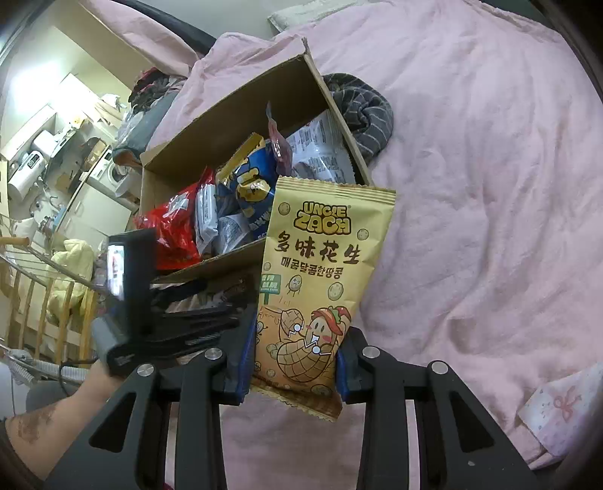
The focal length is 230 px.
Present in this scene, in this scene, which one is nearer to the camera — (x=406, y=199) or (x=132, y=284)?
(x=132, y=284)

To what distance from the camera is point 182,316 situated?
0.584ft

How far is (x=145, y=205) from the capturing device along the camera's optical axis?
0.278 metres

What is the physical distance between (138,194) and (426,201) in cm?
110.8

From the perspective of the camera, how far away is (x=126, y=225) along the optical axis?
220.2 cm

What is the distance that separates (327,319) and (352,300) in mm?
12

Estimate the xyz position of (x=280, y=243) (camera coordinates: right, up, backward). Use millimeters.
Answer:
(-5, 3, -92)

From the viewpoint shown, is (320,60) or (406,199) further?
(320,60)

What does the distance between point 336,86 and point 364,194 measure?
1.039 ft

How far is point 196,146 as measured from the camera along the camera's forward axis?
285 millimetres

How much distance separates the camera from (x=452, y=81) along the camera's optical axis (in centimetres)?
22.0

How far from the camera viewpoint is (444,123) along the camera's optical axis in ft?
0.704

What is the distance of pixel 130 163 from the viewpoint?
1.608 feet

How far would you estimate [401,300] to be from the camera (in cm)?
17.9

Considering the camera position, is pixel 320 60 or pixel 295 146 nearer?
pixel 295 146

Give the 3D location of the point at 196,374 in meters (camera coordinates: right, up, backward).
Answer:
(-0.032, -0.041, -0.065)

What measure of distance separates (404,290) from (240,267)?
0.174 metres
